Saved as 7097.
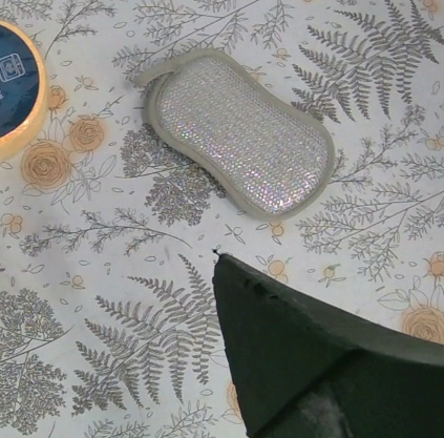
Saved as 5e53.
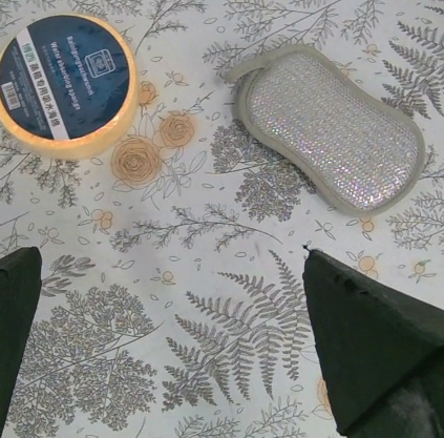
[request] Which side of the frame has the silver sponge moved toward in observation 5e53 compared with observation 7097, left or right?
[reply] right
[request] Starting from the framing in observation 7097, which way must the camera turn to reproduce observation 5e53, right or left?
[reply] left
